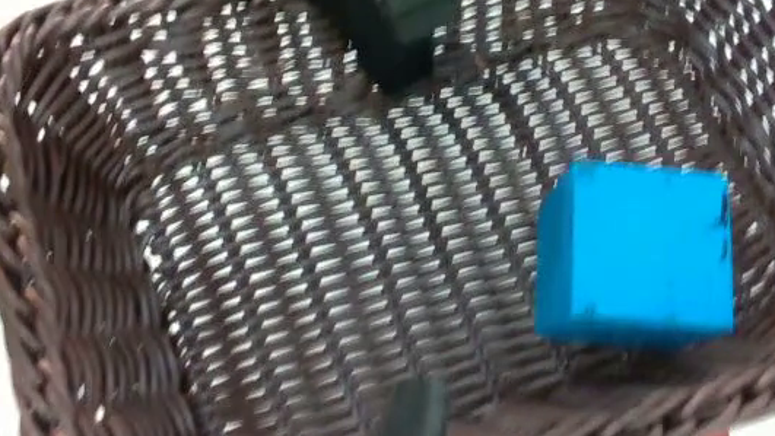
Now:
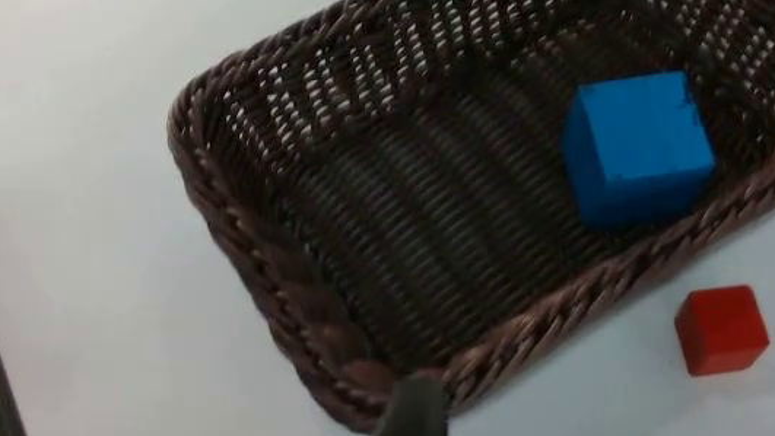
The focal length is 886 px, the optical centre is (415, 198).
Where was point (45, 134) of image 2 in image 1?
hidden
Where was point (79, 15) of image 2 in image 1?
hidden
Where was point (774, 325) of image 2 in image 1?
out of view
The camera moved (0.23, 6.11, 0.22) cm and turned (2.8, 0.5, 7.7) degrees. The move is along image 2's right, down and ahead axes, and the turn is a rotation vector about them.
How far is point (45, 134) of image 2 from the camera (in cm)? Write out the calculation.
In image 1: hidden, so can't triangulate
Depth by eye ≈ 46.5 cm
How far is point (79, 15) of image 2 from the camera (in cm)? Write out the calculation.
In image 1: hidden, so can't triangulate
Depth by eye ≈ 50.7 cm
